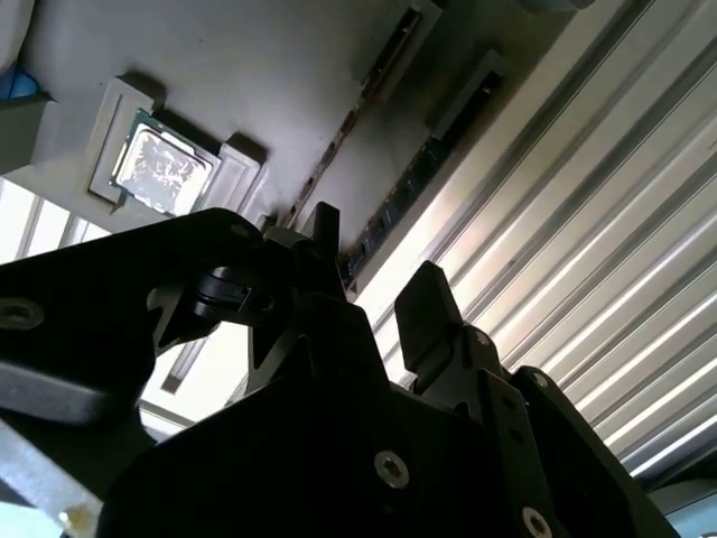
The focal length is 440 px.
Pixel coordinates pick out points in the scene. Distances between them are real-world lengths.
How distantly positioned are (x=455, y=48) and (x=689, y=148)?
118 mm

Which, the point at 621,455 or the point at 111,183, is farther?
the point at 621,455

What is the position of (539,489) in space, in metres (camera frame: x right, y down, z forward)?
(0.029, 0.036, 0.071)

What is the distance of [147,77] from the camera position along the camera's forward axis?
6.95 inches

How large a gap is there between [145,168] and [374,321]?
134mm

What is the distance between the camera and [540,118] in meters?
0.19

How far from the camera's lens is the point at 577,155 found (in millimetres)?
199

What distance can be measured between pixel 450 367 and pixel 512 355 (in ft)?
0.51

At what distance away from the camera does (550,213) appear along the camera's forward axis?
8.36 inches

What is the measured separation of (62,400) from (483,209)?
187mm

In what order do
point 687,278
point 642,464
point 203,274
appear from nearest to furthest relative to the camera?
point 203,274, point 687,278, point 642,464

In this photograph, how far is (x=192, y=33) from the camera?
0.554 feet

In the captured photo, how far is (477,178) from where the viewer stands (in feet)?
0.67

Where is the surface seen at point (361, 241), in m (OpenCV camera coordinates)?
(0.002, -0.013, 0.209)

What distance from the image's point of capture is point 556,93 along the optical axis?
0.19 metres

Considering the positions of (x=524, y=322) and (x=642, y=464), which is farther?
(x=642, y=464)

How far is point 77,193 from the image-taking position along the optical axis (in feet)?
0.62

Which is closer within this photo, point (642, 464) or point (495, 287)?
point (495, 287)

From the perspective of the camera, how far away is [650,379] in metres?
0.26

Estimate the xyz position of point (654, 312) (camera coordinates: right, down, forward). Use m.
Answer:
(0.162, 0.024, 0.239)

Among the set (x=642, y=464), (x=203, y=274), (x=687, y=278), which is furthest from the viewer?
(x=642, y=464)

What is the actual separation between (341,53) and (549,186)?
112 millimetres

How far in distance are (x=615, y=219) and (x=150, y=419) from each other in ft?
0.95
